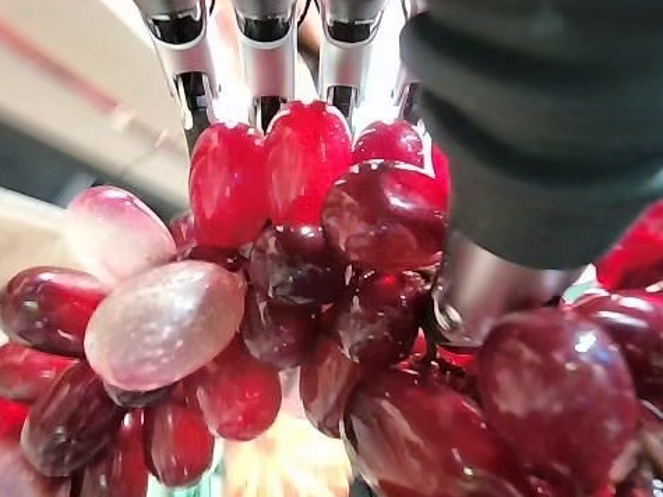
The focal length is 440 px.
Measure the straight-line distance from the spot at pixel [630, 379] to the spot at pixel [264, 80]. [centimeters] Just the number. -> 13.0
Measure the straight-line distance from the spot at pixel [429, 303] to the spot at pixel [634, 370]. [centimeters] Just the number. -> 3.8
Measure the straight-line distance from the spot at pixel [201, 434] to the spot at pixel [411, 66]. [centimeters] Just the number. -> 10.4
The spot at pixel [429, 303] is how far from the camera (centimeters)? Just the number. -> 9.8
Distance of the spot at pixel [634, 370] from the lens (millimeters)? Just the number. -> 84
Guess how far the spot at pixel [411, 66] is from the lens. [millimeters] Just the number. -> 64
